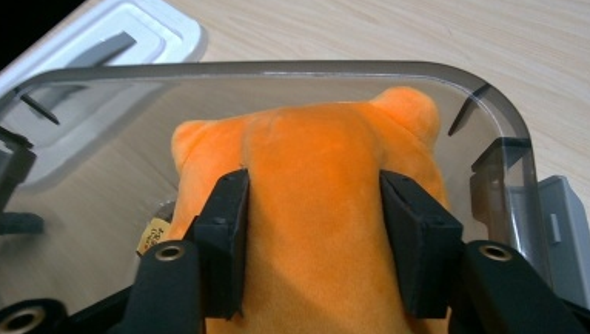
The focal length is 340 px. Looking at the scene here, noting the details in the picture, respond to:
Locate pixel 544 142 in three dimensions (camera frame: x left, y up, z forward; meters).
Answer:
(-0.178, 0.018, 0.244)

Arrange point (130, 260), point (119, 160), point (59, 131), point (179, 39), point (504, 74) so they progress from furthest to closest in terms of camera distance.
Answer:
point (179, 39), point (119, 160), point (504, 74), point (130, 260), point (59, 131)

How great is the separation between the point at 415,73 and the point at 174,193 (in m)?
0.21

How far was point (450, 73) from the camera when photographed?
0.13 m

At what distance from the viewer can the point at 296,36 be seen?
1.088 ft

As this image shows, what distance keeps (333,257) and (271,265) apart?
0.050 feet

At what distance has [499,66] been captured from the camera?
27.8 cm

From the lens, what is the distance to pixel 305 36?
12.97 inches

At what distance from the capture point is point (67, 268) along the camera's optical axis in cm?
26.0

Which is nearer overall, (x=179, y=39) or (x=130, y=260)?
(x=130, y=260)

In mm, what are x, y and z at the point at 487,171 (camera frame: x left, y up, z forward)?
(-67, -2, 119)

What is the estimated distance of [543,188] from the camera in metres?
0.12

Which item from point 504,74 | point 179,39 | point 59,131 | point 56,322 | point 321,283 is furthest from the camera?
point 179,39

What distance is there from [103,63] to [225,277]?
362 millimetres

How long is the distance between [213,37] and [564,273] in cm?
34.2

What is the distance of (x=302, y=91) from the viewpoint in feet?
0.45

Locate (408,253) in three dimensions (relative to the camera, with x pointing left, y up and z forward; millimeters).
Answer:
(-26, -20, 77)

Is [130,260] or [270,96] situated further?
[130,260]

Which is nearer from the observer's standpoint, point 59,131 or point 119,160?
point 59,131

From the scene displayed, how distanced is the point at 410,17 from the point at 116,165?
11.95 inches

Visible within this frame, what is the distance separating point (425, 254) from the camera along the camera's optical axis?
72 millimetres

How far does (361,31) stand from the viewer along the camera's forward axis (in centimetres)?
32.1

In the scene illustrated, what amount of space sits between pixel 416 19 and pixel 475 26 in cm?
5.0
